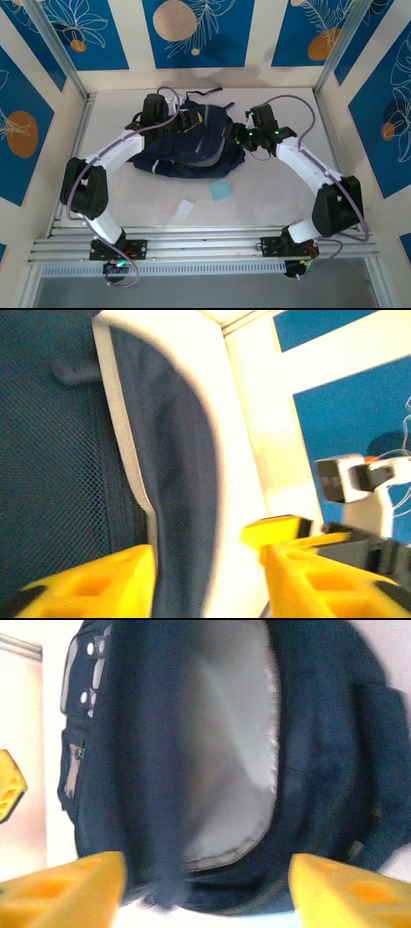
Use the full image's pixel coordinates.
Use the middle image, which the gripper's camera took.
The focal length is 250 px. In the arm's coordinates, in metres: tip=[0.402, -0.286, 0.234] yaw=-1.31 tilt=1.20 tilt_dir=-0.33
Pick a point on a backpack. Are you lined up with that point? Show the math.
Backpack: pixel (64, 438)
Spot straight below the gripper: (1, 565)
Offset right in the picture ≈ 0.020 m
Offset up in the picture ≈ 0.126 m
Picture right, in the arm's axes = (cos(yaw), sin(yaw)) = (cos(-1.31), sin(-1.31)) = (0.258, -0.966)
Picture up, in the arm's axes = (-sin(yaw), cos(yaw)) = (0.966, 0.258)
Move = offset right * picture right + offset up * picture up = 0.020 * (0.258, -0.966) + 0.126 * (0.966, 0.258) = (0.127, 0.013) m
Target = tip + move = (0.402, -0.286) + (0.127, 0.013) = (0.529, -0.273) m
Distance to move = sqrt(0.127^2 + 0.013^2) = 0.128 m
Lined up (within 0.02 m)? 0.128 >= 0.02, so no
